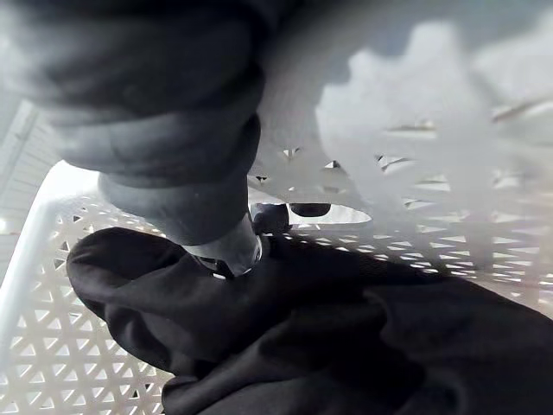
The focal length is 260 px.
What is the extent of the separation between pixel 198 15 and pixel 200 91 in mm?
11

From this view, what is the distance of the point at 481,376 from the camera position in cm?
9.1

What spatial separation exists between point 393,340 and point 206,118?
107mm

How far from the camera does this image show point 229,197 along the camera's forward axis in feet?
0.237

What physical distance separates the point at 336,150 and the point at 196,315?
0.295ft

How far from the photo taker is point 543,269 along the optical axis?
9.5 cm

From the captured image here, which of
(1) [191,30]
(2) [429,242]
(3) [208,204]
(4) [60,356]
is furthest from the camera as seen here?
(4) [60,356]

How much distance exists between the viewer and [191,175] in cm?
6.0

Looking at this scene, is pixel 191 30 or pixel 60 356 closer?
pixel 191 30

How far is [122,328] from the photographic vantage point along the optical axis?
0.143 meters

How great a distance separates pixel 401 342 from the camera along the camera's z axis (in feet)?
0.340

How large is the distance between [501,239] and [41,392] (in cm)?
27.0

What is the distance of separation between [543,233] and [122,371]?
25.4cm

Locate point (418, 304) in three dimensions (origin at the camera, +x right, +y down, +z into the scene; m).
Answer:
(0.061, 0.036, 0.107)

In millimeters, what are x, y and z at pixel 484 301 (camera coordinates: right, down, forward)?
(85, 33, 102)

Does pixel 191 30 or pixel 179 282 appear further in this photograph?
pixel 179 282

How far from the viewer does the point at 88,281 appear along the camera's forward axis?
0.436ft

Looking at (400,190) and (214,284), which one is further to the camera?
(214,284)

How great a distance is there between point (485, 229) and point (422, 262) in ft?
0.134

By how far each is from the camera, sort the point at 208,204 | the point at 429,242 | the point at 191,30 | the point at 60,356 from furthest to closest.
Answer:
the point at 60,356 → the point at 429,242 → the point at 208,204 → the point at 191,30

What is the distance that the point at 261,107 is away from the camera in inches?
2.40

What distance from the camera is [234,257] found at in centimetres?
10.0

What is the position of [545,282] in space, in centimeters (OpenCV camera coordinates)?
(11.3, 2.6, 10.4)
